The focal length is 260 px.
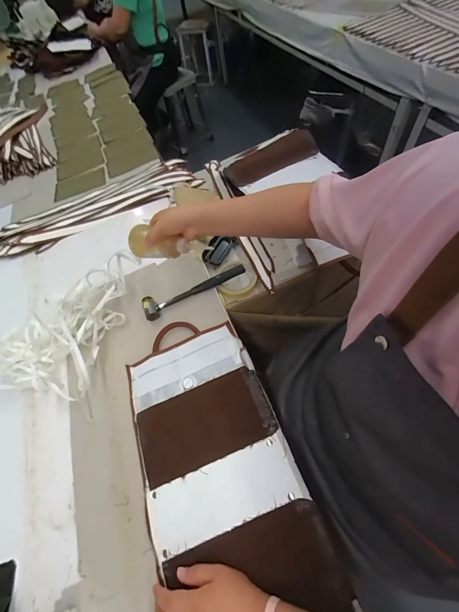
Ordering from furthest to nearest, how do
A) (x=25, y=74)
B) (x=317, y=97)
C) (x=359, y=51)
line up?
(x=25, y=74) > (x=317, y=97) > (x=359, y=51)

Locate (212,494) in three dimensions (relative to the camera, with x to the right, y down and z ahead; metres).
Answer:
(-0.026, 0.291, 0.398)

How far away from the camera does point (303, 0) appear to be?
1.521 metres

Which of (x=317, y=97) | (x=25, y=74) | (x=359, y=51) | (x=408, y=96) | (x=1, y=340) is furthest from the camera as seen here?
(x=25, y=74)

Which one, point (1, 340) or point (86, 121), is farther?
point (86, 121)

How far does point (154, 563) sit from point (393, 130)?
5.327ft

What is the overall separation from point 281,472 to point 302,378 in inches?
6.73

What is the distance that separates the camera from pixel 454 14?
1050 millimetres

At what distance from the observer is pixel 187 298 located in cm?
58.1

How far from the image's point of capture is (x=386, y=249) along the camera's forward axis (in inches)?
9.65

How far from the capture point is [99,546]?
1.292 ft

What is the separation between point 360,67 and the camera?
3.767ft

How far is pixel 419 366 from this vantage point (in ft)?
0.744

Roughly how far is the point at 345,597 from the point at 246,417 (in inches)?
9.27

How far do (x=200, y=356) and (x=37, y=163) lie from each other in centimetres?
108.2

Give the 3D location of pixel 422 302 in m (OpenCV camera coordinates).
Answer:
(0.163, -0.003, 0.217)

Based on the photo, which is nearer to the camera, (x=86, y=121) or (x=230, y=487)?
(x=230, y=487)

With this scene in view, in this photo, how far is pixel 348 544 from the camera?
40.3 cm

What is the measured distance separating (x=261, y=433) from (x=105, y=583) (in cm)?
30.7

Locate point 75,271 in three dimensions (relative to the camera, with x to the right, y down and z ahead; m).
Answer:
(-0.426, -0.095, 0.711)

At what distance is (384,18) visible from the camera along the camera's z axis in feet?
3.617

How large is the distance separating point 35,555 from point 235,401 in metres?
0.386

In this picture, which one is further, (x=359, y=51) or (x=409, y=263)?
(x=359, y=51)
